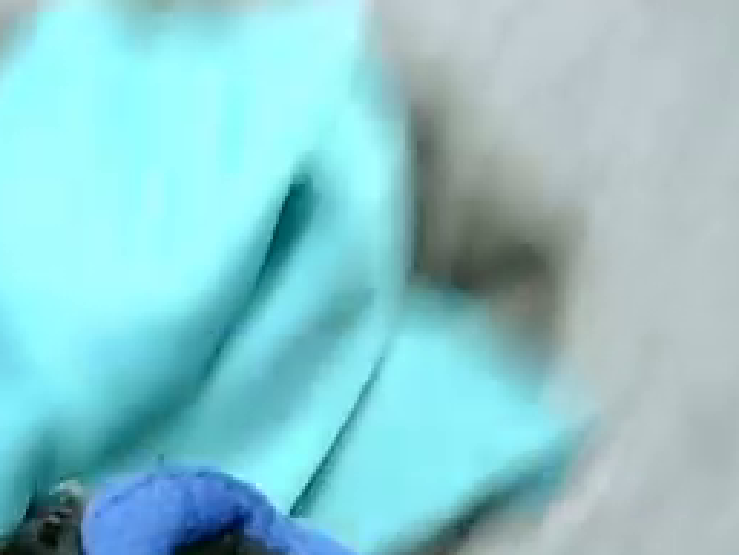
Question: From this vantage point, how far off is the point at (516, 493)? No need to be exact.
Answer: 38 centimeters

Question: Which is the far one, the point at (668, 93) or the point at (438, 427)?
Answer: the point at (668, 93)

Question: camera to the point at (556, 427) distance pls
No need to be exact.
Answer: 38 centimeters

